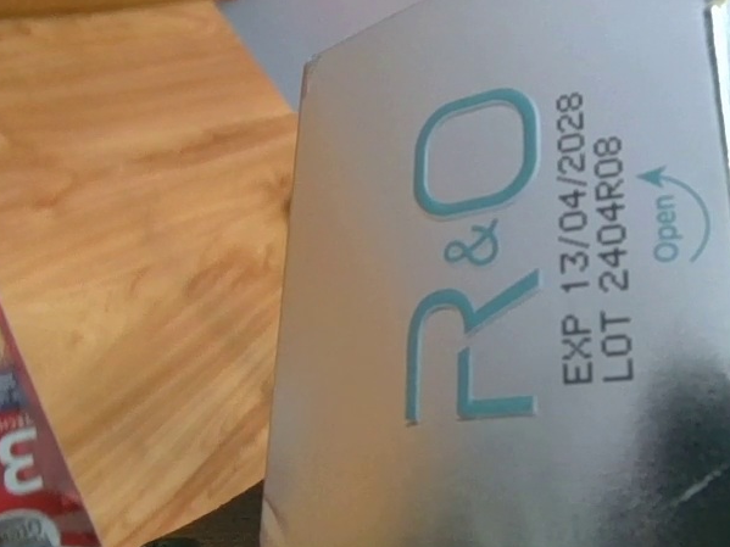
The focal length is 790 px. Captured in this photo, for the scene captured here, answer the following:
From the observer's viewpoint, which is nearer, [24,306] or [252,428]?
[24,306]

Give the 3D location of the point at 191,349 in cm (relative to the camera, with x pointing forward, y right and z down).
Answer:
(53.6, -10.8, 4.9)

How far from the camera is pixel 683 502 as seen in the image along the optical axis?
6.2 centimetres

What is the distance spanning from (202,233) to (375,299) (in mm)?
540

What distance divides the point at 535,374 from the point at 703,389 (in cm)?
1.5

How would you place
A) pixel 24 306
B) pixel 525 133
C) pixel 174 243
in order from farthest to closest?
pixel 174 243 → pixel 24 306 → pixel 525 133

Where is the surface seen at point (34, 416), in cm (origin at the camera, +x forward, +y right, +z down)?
(38.3, -14.5, 6.5)

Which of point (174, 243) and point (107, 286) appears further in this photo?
point (174, 243)

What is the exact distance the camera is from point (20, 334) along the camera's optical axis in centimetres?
45.0

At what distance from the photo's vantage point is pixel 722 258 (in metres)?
0.069

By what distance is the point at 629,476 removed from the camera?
0.064m

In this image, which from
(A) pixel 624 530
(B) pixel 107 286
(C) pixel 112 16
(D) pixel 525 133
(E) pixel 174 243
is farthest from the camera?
(C) pixel 112 16

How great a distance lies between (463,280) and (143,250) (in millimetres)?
500

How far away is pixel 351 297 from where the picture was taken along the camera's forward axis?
0.086m

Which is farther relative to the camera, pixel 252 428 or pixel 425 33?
pixel 252 428

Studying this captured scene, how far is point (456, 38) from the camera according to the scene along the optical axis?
0.094m

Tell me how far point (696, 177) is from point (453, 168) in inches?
1.01

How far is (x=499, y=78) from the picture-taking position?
88 mm

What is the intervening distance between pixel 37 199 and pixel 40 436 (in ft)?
0.602

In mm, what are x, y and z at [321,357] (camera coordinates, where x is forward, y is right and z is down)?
(85, -4, 9)

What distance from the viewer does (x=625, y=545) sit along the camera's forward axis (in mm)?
62

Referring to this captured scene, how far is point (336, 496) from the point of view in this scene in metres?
0.076

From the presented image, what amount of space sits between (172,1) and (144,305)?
13.77 inches
